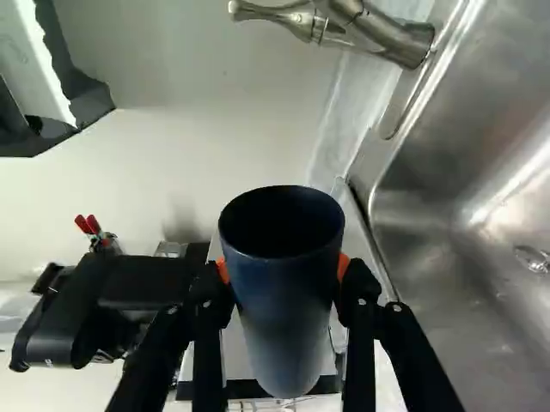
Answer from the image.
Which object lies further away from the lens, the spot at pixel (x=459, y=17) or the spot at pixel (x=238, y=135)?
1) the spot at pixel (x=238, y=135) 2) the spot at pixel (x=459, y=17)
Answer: 1
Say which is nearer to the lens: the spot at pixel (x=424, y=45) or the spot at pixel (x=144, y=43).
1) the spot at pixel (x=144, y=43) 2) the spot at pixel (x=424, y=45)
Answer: 2
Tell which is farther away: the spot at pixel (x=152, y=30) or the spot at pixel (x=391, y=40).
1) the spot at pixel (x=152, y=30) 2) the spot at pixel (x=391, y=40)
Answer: 1
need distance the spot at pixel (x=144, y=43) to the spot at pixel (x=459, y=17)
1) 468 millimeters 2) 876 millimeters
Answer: 1
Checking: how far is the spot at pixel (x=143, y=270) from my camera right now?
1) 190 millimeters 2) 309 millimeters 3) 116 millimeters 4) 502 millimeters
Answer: 4
